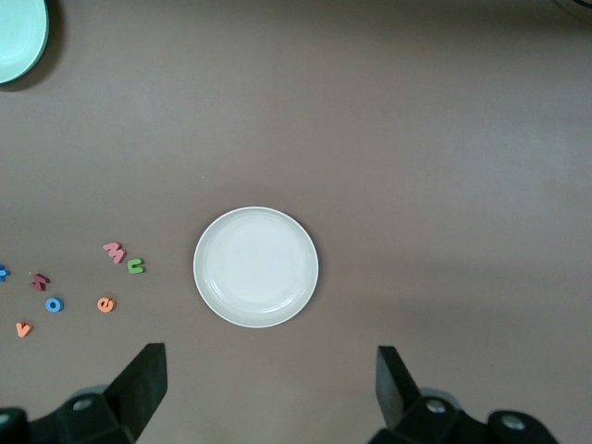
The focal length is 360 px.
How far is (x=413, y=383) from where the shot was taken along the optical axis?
0.389 ft

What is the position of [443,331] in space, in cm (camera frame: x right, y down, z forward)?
(24.6, 18.3, 60.4)

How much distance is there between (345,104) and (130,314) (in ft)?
1.637

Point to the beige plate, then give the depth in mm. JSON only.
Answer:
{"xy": [255, 267], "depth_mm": 589}

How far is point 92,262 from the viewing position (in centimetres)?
60.0

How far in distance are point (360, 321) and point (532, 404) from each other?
0.339 meters

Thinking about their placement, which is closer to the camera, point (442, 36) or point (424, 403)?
point (424, 403)

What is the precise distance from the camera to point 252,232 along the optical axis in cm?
57.9

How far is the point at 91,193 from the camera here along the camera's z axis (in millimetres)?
583

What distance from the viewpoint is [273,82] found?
1.812ft

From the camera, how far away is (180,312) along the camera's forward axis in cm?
60.9

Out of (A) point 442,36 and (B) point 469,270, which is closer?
(A) point 442,36

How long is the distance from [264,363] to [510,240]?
0.460 meters

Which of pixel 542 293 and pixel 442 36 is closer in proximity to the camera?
pixel 442 36

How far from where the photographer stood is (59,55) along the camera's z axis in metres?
0.553

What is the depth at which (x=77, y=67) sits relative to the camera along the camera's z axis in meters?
0.555

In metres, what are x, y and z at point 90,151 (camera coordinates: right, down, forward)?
(-0.336, -0.117, 0.573)

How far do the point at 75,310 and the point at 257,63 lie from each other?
0.515 meters
